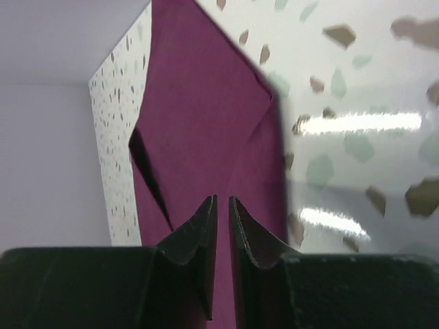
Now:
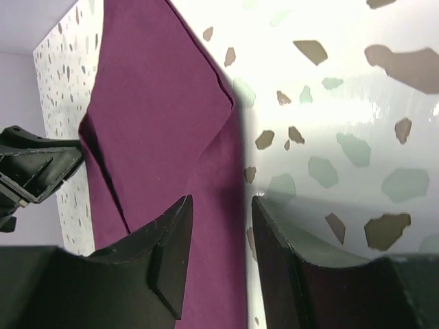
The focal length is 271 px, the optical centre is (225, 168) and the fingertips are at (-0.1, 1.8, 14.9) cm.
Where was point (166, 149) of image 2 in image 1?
[209, 149]
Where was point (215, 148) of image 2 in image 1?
[255, 139]
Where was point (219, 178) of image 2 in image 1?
[259, 167]
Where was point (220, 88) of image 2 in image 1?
[258, 84]
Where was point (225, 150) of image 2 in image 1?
[264, 139]
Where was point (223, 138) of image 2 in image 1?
[263, 128]
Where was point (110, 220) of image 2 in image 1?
[156, 227]
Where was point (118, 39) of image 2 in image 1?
[163, 57]
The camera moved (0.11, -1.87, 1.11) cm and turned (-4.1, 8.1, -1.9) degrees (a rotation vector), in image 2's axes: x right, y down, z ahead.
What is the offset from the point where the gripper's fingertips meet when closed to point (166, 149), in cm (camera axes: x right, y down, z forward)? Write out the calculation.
In image 1: (209, 149)
Lens distortion: small
With the camera's turn undone = (209, 149) rotated by (4.1, -8.1, 1.9) degrees = (171, 128)
Shift in y = 128 - 149 = -21 px
Pixels from centre = 128 - 168 = -40 px
Depth = (focal length * move down - pixels from centre * move ahead) / shift = (271 * (-1.87) - (-40) * 1.11) / (-21) = (-506.77 - (-44.4)) / (-21) = -462.37 / (-21) = 22.0 cm
Right of the camera = (x - centre x) * depth / focal length = (166 - 225) * 22.0 / 271 = -4.8 cm
Down from the camera = (y - centre y) * depth / focal length = (149 - 168) * 22.0 / 271 = -1.5 cm
From the fingertips = (right, down, depth) - fingertips = (-4.8, -1.5, 22.0) - (-0.1, 1.8, 14.9) = (-4.7, -3.3, 7.1) cm
Would closing now pinch that exact spot? no
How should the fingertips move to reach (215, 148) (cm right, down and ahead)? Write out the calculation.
In image 1: (255, 139)
Lens distortion: small
With the camera's turn undone = (255, 139) rotated by (4.1, -8.1, 1.9) degrees = (218, 120)
Shift in y = 120 - 148 = -28 px
Pixels from centre = 120 - 168 = -48 px
Depth = (focal length * move down - pixels from centre * move ahead) / shift = (271 * (-1.87) - (-48) * 1.11) / (-28) = (-506.77 - (-53.28)) / (-28) = -453.49 / (-28) = 16.2 cm
Right of the camera = (x - centre x) * depth / focal length = (215 - 225) * 16.2 / 271 = -0.6 cm
Down from the camera = (y - centre y) * depth / focal length = (148 - 168) * 16.2 / 271 = -1.2 cm
From the fingertips = (right, down, depth) - fingertips = (-0.6, -1.2, 16.2) - (-0.1, 1.8, 14.9) = (-0.5, -3.0, 1.3) cm
Would closing now pinch that exact spot? no
